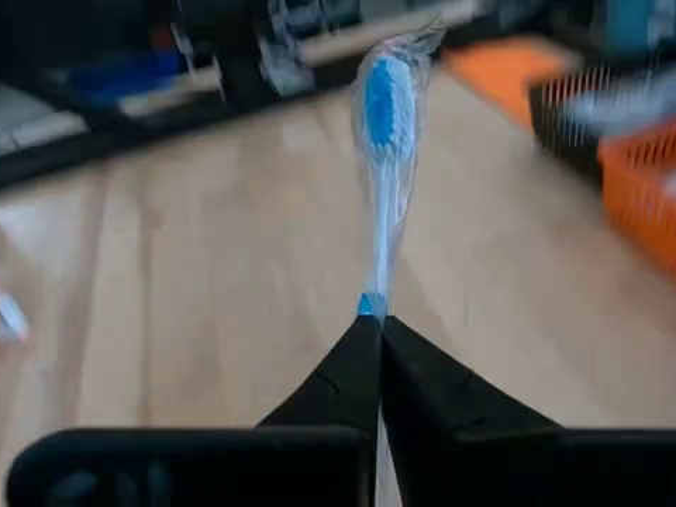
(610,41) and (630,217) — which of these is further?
(610,41)

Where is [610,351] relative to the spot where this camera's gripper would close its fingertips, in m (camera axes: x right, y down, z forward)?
(0.143, 0.036, 0.145)

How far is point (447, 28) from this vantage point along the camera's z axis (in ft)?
1.93

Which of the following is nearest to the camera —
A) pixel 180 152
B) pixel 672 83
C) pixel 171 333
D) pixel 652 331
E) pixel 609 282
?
pixel 652 331

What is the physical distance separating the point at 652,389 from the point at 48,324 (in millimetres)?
395

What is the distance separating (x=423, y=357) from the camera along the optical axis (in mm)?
80

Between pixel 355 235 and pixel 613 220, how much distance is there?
0.594ft

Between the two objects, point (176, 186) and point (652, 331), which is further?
point (176, 186)

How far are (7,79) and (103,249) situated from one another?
8.61 inches

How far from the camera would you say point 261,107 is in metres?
0.54

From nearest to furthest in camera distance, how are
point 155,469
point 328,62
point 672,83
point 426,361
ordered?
1. point 155,469
2. point 426,361
3. point 672,83
4. point 328,62

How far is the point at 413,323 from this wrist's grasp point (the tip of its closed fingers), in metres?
0.18

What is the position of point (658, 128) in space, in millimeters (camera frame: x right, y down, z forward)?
(214, -83, 306)

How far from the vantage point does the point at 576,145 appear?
0.35m

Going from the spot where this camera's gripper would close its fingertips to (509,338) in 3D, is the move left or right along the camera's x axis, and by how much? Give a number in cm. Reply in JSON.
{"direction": "right", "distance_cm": 9.3}

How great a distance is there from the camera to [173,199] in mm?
434

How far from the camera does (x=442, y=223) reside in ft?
1.15

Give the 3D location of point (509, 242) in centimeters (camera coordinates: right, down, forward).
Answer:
(12.2, -0.7, 32.6)

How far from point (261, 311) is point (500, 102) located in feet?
1.07

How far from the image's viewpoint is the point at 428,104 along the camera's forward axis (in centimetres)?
48.8

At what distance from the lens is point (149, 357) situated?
11.83 inches

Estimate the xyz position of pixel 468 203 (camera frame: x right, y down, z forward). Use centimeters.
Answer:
(10.3, -4.0, 36.3)

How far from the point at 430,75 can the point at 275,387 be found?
1.388 feet

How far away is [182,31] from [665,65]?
46.5 centimetres

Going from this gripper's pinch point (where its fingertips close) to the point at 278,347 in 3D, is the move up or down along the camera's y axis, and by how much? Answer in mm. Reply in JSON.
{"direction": "down", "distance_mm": 41}

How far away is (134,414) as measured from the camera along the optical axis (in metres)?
0.27
